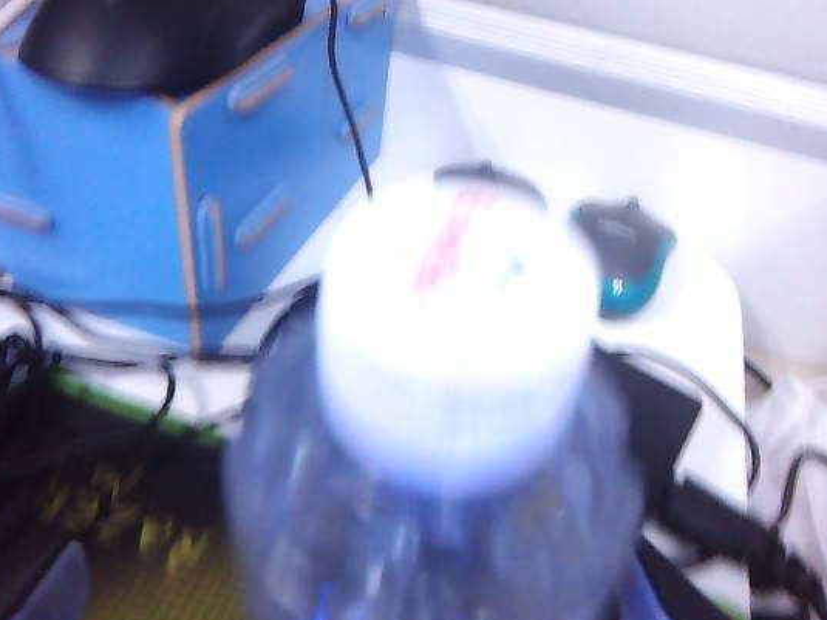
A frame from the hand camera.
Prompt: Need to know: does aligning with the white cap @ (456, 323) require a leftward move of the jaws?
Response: no

